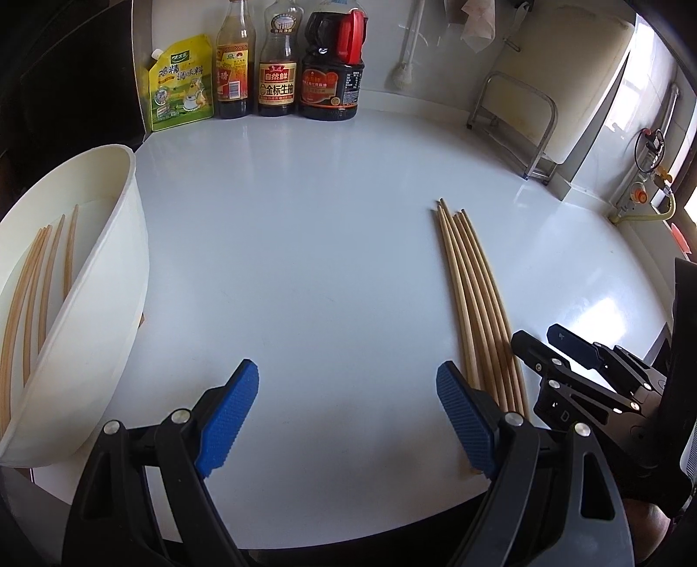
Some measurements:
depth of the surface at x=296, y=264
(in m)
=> The camera is 0.193m from the surface at x=296, y=264.
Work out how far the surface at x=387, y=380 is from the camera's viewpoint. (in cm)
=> 15.3cm from the camera.
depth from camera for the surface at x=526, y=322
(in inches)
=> Depth: 7.6in.
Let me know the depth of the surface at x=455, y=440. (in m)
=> Its depth is about 0.135m.
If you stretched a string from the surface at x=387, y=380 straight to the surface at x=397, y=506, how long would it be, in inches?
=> ~3.0in
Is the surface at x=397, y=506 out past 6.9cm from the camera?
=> yes
